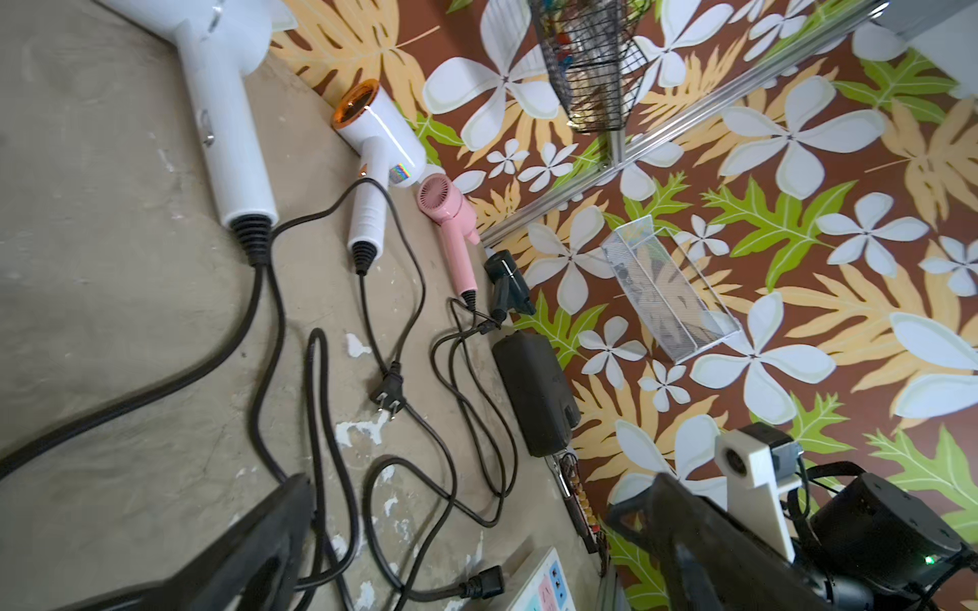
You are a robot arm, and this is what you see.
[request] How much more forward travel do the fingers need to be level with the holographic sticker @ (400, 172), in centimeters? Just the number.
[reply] 42.6
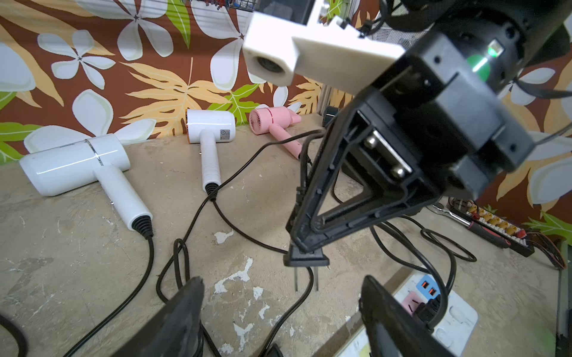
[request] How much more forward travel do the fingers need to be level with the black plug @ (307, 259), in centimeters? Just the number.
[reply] 2.5
